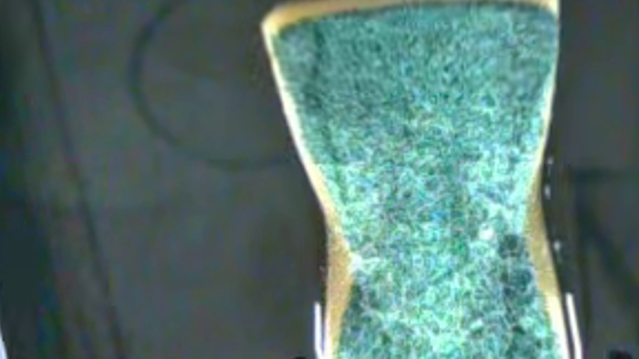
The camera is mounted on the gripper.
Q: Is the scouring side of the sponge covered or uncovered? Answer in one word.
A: Uncovered
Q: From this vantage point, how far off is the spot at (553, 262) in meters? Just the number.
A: 0.163
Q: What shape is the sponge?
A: It is wide at the top and narrows to a waist in the middle, like an hourglass.
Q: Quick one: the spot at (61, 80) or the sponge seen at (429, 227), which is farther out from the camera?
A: spot at (61, 80)
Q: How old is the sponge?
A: Can't tell from the photo.
